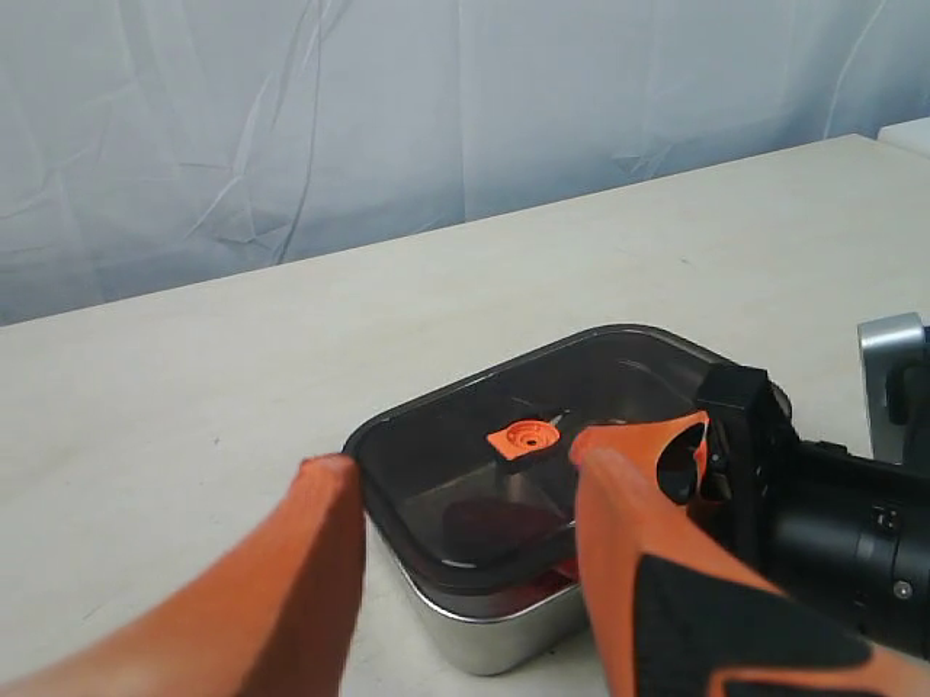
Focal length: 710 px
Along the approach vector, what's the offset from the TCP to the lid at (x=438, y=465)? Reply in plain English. To be level with the lid at (x=438, y=465), the gripper must still advance 260 mm.
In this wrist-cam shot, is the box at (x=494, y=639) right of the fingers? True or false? True
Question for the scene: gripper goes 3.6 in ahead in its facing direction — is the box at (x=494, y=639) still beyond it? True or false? True
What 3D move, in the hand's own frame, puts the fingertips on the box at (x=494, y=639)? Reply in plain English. The fingertips will meet the box at (x=494, y=639) after a gripper-frame move of 13 mm right, 183 mm down and 156 mm forward.
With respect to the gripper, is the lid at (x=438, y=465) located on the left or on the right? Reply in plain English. Horizontally, the lid at (x=438, y=465) is offset from the gripper to the left.
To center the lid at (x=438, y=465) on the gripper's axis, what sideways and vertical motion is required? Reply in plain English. To center the lid at (x=438, y=465) on the tool axis, the gripper moves 17 mm left and 157 mm down.
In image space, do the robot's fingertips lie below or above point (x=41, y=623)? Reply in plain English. In the image, the robot's fingertips are above point (x=41, y=623).
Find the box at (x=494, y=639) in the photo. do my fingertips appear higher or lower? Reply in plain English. In the photo, the fingertips appear higher than the box at (x=494, y=639).
